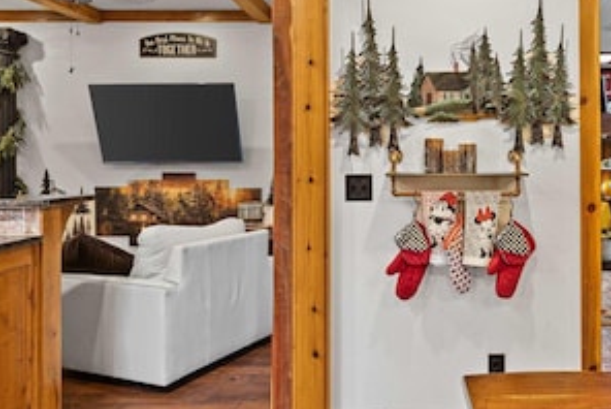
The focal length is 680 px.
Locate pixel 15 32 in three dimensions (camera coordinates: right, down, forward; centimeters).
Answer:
(-254, -155, 648)

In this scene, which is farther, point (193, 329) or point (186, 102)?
point (186, 102)

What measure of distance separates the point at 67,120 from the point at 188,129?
118cm

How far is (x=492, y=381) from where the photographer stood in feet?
5.03

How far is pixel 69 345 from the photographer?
432 centimetres

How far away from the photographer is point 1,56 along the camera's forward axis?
6.48 m

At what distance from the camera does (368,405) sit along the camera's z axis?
3051 mm

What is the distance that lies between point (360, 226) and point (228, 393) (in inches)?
59.0

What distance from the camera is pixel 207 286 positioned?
169 inches

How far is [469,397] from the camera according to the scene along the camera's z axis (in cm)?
145

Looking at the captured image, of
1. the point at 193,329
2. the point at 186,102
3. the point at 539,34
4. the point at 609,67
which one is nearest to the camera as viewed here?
the point at 539,34

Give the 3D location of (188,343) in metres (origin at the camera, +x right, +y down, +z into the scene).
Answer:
(-0.65, 0.80, 4.17)

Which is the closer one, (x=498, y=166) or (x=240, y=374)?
(x=498, y=166)

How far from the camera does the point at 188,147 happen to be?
20.8 feet

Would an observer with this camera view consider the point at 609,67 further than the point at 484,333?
Yes

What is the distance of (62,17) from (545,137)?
4984 millimetres

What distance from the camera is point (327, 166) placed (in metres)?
2.99

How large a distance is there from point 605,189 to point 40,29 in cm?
638

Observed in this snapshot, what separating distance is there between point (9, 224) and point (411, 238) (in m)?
1.86

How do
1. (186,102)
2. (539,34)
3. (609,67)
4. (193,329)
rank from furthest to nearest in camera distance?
1. (609,67)
2. (186,102)
3. (193,329)
4. (539,34)

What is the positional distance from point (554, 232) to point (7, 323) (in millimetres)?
2362

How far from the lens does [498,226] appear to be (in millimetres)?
2864

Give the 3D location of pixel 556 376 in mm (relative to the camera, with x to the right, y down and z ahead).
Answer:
(581, 399, 1534)
